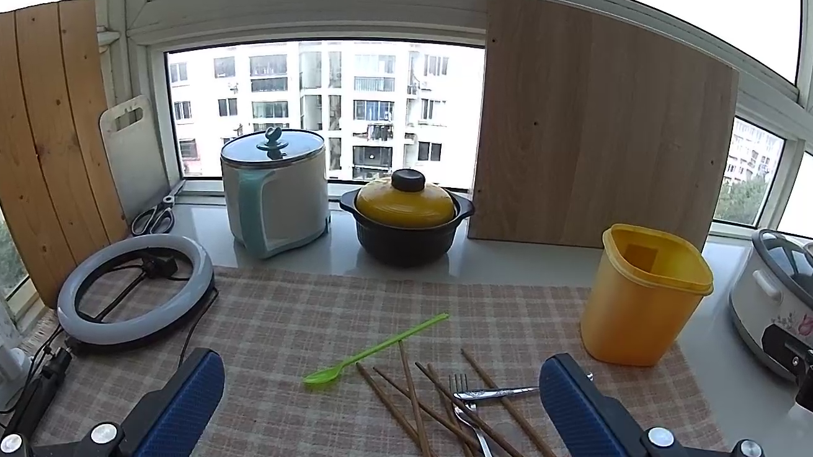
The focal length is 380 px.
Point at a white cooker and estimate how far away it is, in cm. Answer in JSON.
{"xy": [277, 191], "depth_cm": 51.4}
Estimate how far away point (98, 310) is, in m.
0.429
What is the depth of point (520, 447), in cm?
31.2
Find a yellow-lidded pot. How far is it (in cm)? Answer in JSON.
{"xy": [406, 219], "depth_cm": 51.8}
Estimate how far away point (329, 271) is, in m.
0.542
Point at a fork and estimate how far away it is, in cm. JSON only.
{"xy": [485, 452], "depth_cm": 30.0}
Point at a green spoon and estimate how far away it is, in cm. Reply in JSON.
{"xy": [369, 350], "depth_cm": 39.1}
